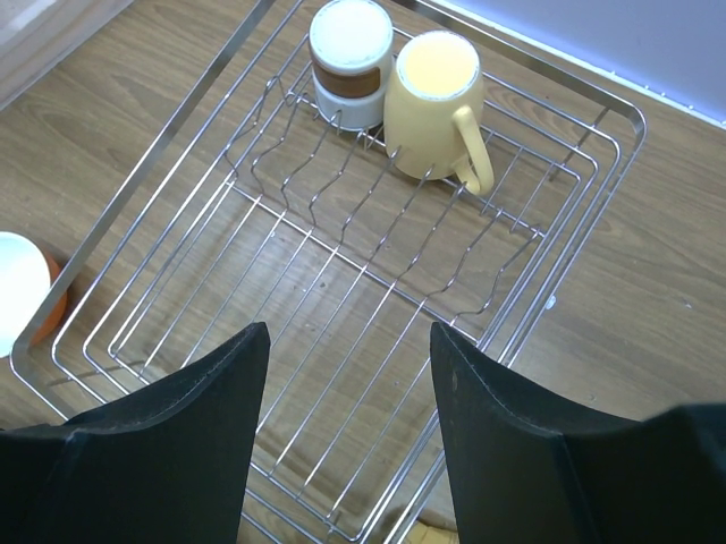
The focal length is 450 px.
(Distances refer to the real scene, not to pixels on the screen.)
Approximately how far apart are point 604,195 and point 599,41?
0.15 meters

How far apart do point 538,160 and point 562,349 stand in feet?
0.58

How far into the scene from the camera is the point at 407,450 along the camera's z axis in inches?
15.36

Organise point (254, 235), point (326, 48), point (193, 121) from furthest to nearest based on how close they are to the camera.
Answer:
point (193, 121)
point (254, 235)
point (326, 48)

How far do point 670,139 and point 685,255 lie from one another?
0.362ft

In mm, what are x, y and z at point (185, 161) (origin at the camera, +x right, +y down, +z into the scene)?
(-188, -118, 462)

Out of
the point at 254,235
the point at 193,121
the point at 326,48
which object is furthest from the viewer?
the point at 193,121

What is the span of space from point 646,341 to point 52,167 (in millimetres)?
618

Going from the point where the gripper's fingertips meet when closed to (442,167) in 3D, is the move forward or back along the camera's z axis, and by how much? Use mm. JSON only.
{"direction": "forward", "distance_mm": 224}

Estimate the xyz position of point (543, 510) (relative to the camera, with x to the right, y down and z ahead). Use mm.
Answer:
(24, 32, 60)

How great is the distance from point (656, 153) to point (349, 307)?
0.32 metres

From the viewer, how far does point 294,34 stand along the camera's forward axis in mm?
474

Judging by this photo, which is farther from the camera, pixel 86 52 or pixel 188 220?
pixel 86 52

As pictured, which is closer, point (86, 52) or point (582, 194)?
point (582, 194)

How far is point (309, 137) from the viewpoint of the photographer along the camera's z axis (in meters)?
0.45

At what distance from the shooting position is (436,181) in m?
0.43

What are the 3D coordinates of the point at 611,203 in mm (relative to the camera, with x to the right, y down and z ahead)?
(226, -65, 406)

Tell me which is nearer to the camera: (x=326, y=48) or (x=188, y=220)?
(x=326, y=48)

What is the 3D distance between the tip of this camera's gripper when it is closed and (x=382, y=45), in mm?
268

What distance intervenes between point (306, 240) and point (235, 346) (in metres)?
0.32

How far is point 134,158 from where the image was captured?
1.541ft

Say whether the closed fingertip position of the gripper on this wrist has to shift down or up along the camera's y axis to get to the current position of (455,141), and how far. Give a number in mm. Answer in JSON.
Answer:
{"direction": "up", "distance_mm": 120}

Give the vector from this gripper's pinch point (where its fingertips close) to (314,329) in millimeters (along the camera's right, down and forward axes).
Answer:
(-42, 32, 268)

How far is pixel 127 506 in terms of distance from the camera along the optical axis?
6.3 centimetres

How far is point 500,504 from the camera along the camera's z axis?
7.3cm

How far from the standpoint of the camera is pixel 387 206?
0.43 meters

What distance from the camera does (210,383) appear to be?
0.310 ft
